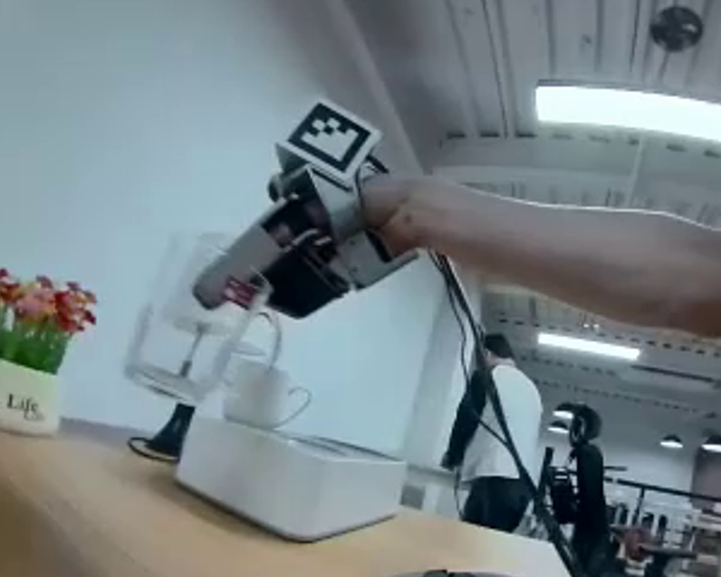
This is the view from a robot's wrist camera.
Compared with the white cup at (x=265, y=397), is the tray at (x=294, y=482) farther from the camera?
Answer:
no
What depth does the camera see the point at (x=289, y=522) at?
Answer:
0.281 metres or so.
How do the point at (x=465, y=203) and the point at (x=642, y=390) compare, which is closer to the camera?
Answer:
That would be the point at (x=465, y=203).
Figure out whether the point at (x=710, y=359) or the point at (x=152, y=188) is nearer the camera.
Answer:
Should be the point at (x=152, y=188).
